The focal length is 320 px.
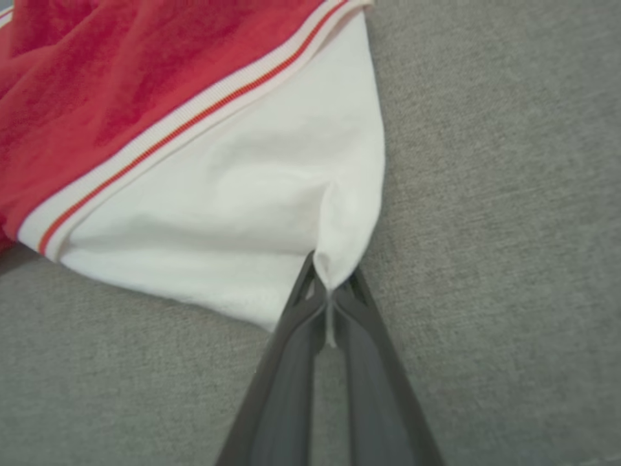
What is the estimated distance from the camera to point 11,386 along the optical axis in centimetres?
13.6

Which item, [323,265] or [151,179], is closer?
[323,265]

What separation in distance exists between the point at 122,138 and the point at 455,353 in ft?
0.468

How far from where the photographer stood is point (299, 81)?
0.364 ft

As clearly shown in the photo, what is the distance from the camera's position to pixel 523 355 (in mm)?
83

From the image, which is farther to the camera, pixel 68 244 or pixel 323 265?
pixel 68 244

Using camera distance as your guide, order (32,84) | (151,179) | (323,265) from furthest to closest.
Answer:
(32,84)
(151,179)
(323,265)

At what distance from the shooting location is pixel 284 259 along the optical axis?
101mm

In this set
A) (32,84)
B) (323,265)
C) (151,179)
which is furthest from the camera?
(32,84)

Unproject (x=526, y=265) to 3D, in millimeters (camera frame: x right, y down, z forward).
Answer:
(60, 9, 86)

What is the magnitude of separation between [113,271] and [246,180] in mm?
60

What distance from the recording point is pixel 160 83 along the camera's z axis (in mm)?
132

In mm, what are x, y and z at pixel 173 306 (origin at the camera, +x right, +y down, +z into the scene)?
(-51, 27, 118)

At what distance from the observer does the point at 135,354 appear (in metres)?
0.119

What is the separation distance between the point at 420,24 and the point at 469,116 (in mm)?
47

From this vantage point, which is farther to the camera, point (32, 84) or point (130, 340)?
point (32, 84)

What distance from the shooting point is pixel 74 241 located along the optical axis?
0.114m

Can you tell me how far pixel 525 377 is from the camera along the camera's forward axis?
8.2 centimetres

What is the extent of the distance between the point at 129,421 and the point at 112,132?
0.115 m

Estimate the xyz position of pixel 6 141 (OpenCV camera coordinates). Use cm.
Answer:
(-14.5, -4.4, 14.9)

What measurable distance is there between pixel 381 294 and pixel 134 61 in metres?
0.134

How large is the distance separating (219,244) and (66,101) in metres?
0.117

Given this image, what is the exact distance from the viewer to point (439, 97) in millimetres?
107
